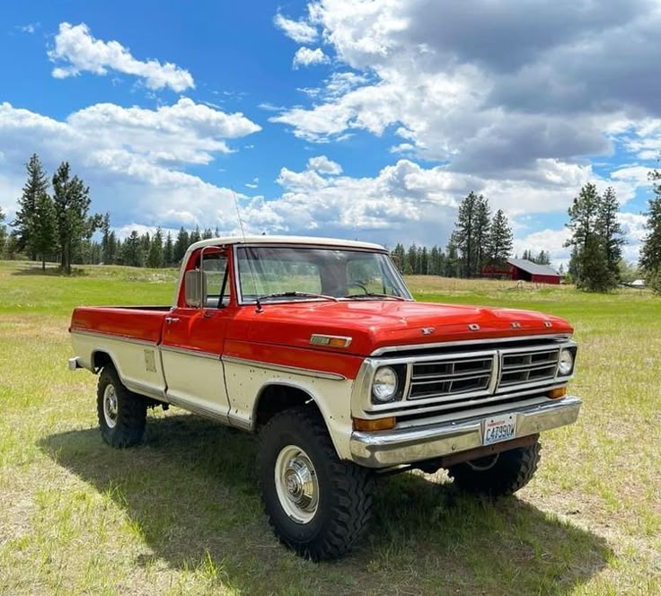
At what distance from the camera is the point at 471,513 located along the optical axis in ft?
15.9

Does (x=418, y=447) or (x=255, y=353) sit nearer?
(x=418, y=447)

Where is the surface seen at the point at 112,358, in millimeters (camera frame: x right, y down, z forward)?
(-2391, 666, 6641)

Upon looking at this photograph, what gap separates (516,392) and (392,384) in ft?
4.01

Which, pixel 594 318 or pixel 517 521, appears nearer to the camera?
pixel 517 521

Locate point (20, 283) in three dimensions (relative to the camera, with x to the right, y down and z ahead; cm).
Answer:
(-2514, -120, 4900)

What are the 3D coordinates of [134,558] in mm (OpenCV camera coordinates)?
(-1336, 1776, 4117)

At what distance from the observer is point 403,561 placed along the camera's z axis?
4.07 meters

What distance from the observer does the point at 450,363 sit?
3.86 meters

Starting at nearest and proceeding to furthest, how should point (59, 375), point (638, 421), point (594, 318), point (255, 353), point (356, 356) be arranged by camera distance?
point (356, 356)
point (255, 353)
point (638, 421)
point (59, 375)
point (594, 318)

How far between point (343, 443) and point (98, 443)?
14.0 feet

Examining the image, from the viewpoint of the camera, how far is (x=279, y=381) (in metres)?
4.15

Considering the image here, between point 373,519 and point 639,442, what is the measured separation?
12.8 feet

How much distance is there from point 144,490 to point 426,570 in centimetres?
268

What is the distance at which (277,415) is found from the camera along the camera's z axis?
13.9 feet

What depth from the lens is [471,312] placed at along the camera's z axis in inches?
166

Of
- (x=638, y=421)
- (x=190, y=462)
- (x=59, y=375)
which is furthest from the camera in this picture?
(x=59, y=375)

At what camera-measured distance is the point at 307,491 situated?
412 cm

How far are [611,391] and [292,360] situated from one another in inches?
296

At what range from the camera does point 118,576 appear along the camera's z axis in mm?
3881

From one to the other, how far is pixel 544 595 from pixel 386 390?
1.58 m

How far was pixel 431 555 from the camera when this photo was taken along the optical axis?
13.7 ft
